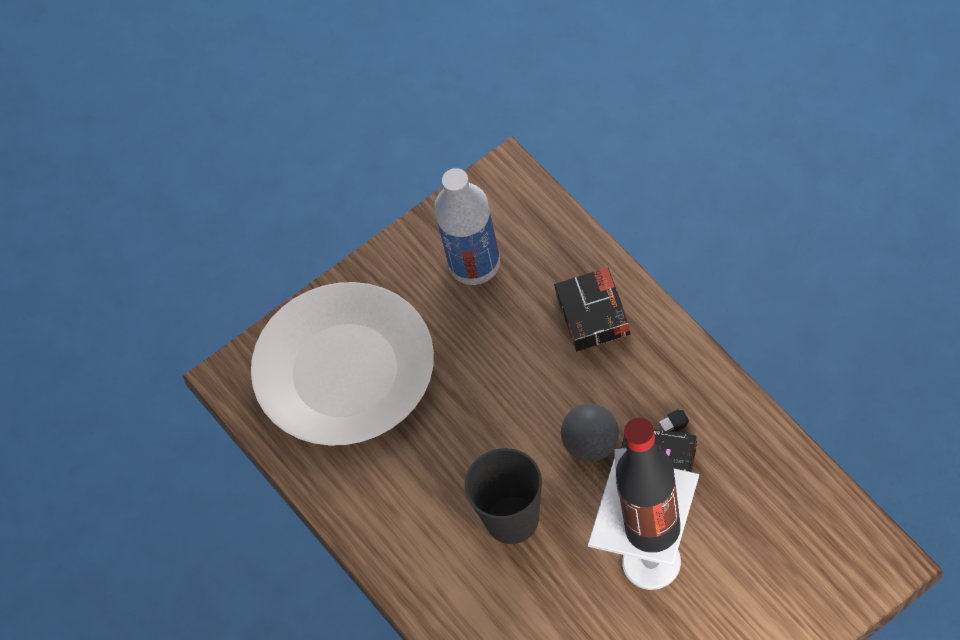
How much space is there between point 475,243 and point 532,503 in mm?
348

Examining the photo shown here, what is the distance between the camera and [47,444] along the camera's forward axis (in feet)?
13.390

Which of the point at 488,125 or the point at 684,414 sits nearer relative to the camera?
the point at 684,414

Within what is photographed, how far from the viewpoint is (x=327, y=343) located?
10.647ft

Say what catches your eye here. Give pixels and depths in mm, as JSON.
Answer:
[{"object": "plate", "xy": [342, 363], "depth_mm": 3229}, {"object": "box", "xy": [592, 309], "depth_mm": 3197}]

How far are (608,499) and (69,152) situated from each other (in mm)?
1666

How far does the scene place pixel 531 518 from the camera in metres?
3.043

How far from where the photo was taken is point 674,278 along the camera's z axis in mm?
4094

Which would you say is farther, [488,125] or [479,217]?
[488,125]

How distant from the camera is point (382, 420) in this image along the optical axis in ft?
10.410

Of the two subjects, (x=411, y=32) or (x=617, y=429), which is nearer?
(x=617, y=429)

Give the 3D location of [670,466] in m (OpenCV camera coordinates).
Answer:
(0.196, 0.151, 2.794)

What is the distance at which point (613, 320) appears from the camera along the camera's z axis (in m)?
3.186

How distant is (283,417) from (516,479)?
0.975 feet

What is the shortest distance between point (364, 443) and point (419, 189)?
1.103 meters

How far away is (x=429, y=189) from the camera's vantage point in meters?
4.222

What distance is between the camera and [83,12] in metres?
4.467

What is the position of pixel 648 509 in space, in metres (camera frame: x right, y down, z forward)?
(0.174, 0.196, 2.814)
